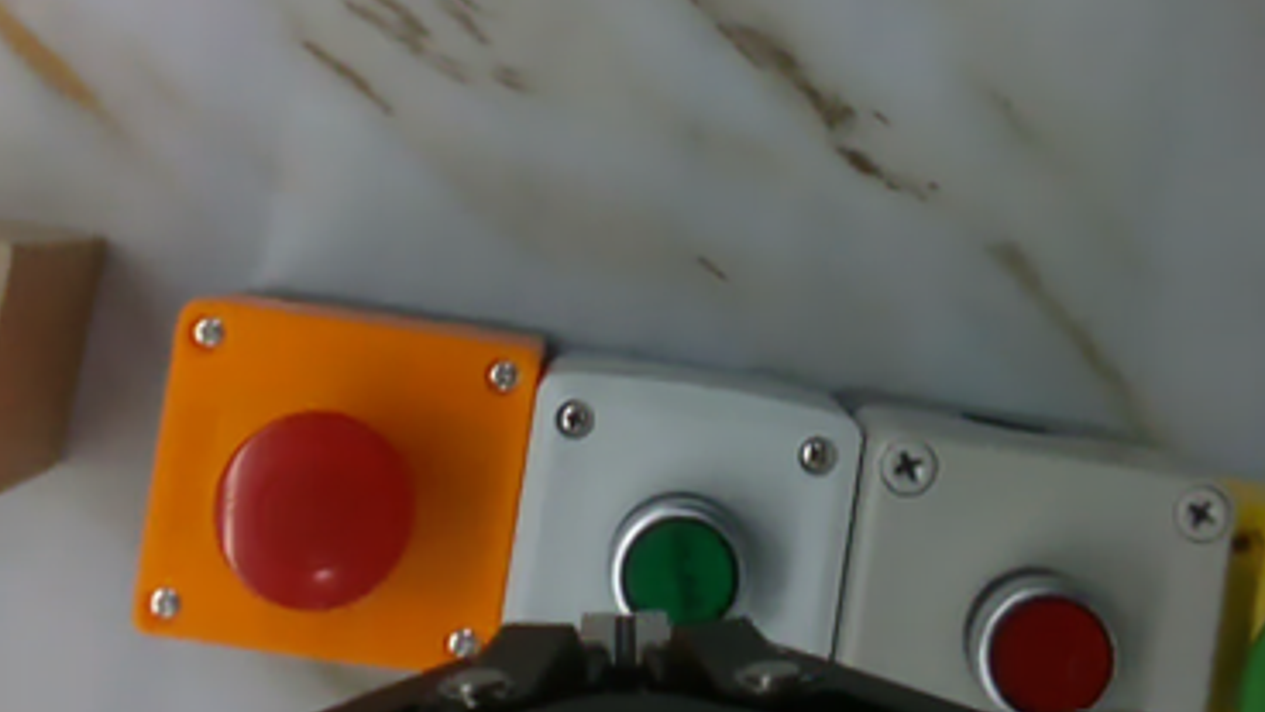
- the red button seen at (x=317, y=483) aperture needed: 3.9 cm.
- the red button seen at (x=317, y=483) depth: 30.9 cm.
